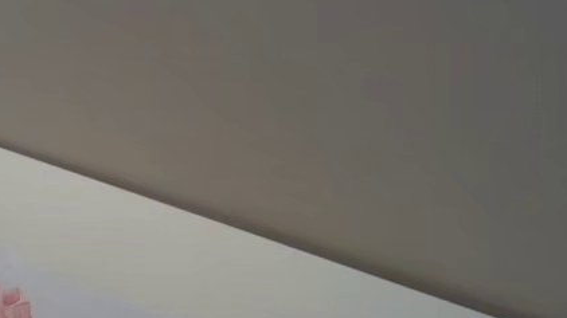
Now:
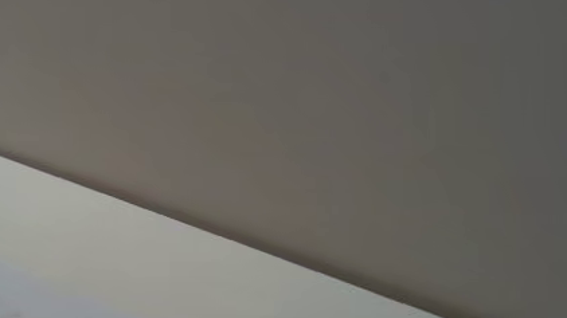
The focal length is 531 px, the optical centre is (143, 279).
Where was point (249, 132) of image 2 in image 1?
[316, 143]
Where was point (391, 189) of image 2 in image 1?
[469, 201]
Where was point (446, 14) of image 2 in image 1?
[539, 17]
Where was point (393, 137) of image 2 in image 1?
[473, 147]
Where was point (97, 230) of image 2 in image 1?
[158, 242]
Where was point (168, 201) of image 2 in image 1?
[228, 215]
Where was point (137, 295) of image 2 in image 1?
[201, 308]
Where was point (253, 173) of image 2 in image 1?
[319, 186]
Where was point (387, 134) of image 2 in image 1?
[467, 144]
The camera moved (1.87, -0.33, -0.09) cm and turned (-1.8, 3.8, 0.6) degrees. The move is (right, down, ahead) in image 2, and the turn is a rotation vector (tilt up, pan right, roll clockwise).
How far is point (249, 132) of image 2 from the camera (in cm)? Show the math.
In image 1: (316, 143)
Lens distortion: small
Corrected for the turn = (316, 143) rotated by (1.8, -3.8, -0.6) degrees = (278, 126)
Disparity in x = 278 - 249 = 29 px
Pixels from centre = 278 - 143 = 135 px
Depth = (focal length * move right - pixels from centre * move ahead) / disparity = (531 * 1.87 - 135 * (-0.09)) / 29 = (992.97 - (-12.15)) / 29 = 1005.12 / 29 = 34.7 cm
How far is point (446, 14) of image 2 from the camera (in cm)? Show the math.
In image 1: (539, 17)
Lens distortion: small
Corrected for the turn = (539, 17) rotated by (1.8, -3.8, -0.6) degrees = (490, 5)
Disparity in x = 490 - 446 = 44 px
Pixels from centre = 490 - 143 = 347 px
Depth = (focal length * move right - pixels from centre * move ahead) / disparity = (531 * 1.87 - 347 * (-0.09)) / 44 = (992.97 - (-31.23)) / 44 = 1024.2 / 44 = 23.3 cm
